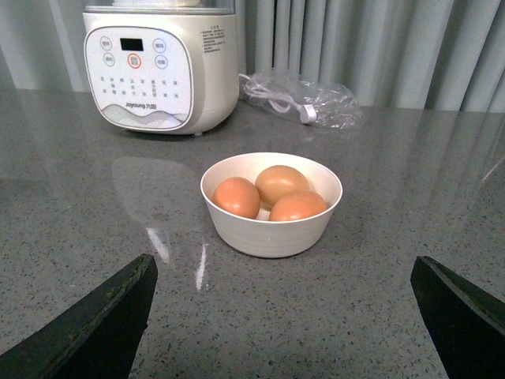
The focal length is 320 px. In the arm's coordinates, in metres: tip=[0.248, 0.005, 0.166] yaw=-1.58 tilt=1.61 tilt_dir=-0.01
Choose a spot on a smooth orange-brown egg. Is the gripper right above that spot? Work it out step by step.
Smooth orange-brown egg: pixel (278, 181)
Spot straight below the gripper: below the picture
Gap right in the picture ≈ 0.012 m
Gap up in the picture ≈ 0.175 m
Picture right, in the arm's axes = (cos(yaw), sin(yaw)) = (cos(-1.58), sin(-1.58)) = (-0.009, -1.000)
Picture up, in the arm's axes = (-sin(yaw), cos(yaw)) = (1.000, -0.009)
Move = gap right · picture right + gap up · picture up = 0.012 · (-0.009, -1.000) + 0.175 · (1.000, -0.009) = (0.175, -0.014) m
Target = tip + move = (0.248, 0.005) + (0.175, -0.014) = (0.423, -0.009) m
Distance to move = √(0.175² + (-0.014)²) = 0.176 m
Lined up (within 0.02 m)? 0.176 ≥ 0.02, so no
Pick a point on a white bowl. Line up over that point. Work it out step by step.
White bowl: pixel (260, 237)
Spot straight below the gripper: below the picture
Gap right in the picture ≈ -0.005 m
Gap up in the picture ≈ 0.108 m
Picture right, in the arm's axes = (cos(yaw), sin(yaw)) = (cos(-1.58), sin(-1.58)) = (-0.009, -1.000)
Picture up, in the arm's axes = (-sin(yaw), cos(yaw)) = (1.000, -0.009)
Move = gap right · picture right + gap up · picture up = -0.005 · (-0.009, -1.000) + 0.108 · (1.000, -0.009) = (0.108, 0.004) m
Target = tip + move = (0.248, 0.005) + (0.108, 0.004) = (0.356, 0.009) m
Distance to move = √(0.108² + 0.004²) = 0.108 m
Lined up before the move (within 0.02 m)? 0.108 ≥ 0.02, so no
